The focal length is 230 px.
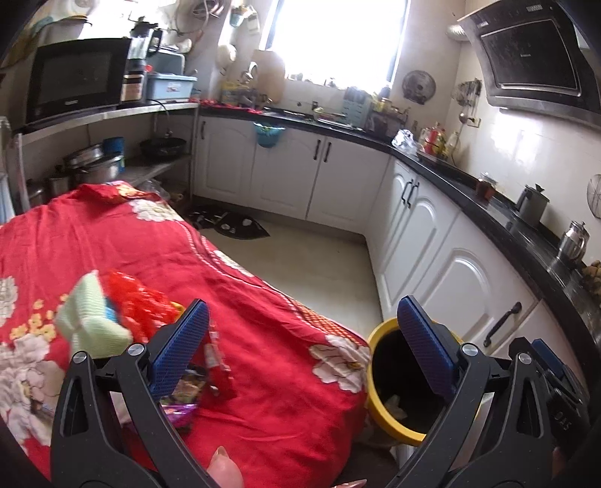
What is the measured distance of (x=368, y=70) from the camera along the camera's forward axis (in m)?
1.492

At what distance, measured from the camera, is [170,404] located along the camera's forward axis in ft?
0.487

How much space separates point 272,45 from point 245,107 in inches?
26.48

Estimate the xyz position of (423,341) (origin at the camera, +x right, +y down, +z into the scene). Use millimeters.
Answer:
(51, 42, 79)

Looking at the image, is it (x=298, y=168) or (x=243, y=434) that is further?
(x=298, y=168)

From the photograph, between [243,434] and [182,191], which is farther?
[182,191]

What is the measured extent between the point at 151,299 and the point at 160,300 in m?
0.010

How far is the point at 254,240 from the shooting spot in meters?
1.438

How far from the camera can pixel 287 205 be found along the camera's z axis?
5.050 ft

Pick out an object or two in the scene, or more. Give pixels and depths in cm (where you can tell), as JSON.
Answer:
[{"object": "pale green packet", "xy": [90, 319]}, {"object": "red floral cloth", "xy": [240, 285], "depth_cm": 32.7}, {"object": "purple foil wrapper", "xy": [181, 411], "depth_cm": 14.7}]

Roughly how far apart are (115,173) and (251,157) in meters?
0.840

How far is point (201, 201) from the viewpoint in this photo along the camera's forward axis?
1.574 metres

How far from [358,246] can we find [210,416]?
1532 mm

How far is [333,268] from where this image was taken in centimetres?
135.9

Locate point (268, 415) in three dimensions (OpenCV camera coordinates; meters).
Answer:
(-0.031, 0.174, 0.178)

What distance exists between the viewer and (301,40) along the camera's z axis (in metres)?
1.417

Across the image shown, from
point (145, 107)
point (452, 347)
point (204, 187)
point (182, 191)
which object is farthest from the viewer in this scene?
point (204, 187)

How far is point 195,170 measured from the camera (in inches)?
57.50
